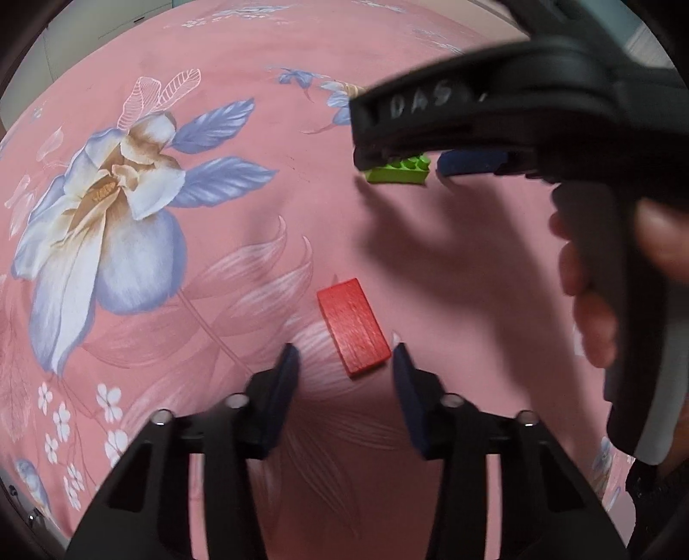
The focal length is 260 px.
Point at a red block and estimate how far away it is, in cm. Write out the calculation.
Pixel: (350, 319)
Edge pixels: (336, 284), (371, 367)
Apparent span = √((371 - 336)² + (367 - 284)²) = 90 px
Real span ≈ 3.9 cm
Depth = focal length · real span / apparent span = 260 · 3.9 / 90 = 11.3 cm
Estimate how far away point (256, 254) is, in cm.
12.4
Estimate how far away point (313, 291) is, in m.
0.127
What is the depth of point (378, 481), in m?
0.099
